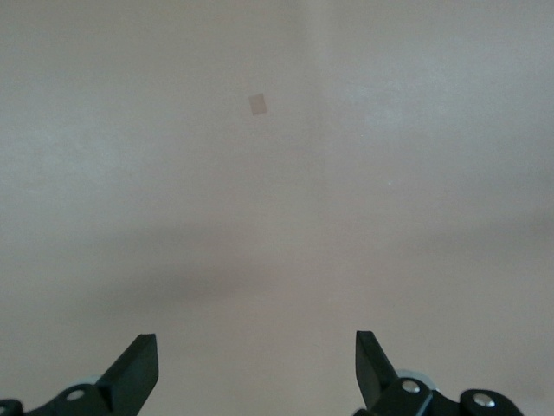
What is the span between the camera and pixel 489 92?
0.522m

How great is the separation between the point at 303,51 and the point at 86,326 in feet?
1.921

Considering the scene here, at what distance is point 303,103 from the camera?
523mm

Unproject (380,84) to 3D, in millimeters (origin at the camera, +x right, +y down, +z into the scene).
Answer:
(157, -198, 519)

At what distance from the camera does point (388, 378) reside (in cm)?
11.3

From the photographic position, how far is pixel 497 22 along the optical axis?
50.5 cm

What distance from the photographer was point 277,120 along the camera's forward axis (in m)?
0.527

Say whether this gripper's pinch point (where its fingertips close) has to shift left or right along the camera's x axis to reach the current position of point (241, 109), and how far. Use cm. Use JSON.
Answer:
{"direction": "left", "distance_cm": 5.0}

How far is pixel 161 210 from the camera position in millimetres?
549

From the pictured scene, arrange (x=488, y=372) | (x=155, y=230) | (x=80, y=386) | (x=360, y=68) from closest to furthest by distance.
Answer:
(x=80, y=386) → (x=360, y=68) → (x=155, y=230) → (x=488, y=372)

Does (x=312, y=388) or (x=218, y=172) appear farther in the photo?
(x=312, y=388)

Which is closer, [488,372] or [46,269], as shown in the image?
[46,269]

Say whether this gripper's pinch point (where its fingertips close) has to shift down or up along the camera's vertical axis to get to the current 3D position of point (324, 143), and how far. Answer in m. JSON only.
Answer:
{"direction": "up", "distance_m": 0.171}

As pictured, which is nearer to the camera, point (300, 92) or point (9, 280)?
point (300, 92)

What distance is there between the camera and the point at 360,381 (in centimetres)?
14.0

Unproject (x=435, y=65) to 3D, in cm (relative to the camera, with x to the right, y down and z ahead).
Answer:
(24.1, -22.6, 51.5)

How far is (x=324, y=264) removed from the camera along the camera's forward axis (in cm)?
56.7

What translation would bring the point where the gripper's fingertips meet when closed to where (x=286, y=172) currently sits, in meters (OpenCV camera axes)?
(0.021, -0.126, 0.376)

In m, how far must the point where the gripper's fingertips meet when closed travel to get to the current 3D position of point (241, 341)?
0.459

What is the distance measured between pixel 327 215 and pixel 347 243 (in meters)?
0.058

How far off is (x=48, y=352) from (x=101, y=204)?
28.8 cm

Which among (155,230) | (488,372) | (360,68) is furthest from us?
(488,372)

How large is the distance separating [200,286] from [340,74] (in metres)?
0.412

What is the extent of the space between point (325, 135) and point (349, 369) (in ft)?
1.353

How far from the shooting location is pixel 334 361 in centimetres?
59.6

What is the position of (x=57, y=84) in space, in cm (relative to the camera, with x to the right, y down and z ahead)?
(-34.4, -19.7, 51.5)

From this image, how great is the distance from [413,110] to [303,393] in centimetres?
52.4
